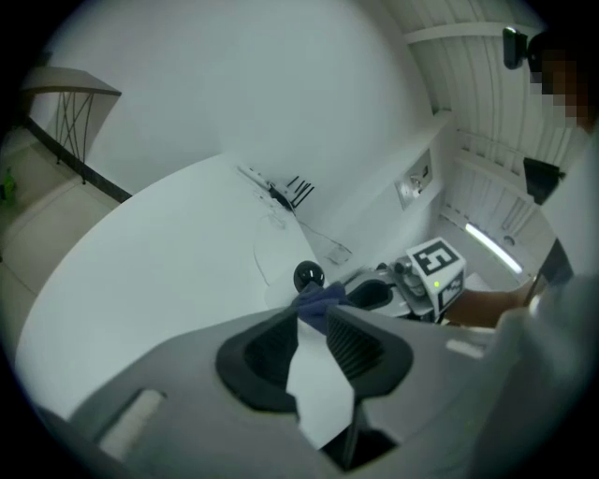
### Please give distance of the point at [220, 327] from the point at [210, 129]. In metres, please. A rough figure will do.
approx. 1.09 m

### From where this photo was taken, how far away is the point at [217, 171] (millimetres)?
approx. 512 mm

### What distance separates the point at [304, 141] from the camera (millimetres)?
approx. 906 mm

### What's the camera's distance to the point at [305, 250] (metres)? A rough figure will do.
approx. 0.61 m

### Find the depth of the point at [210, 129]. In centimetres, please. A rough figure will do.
approx. 65 cm

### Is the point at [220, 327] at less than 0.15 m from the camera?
yes

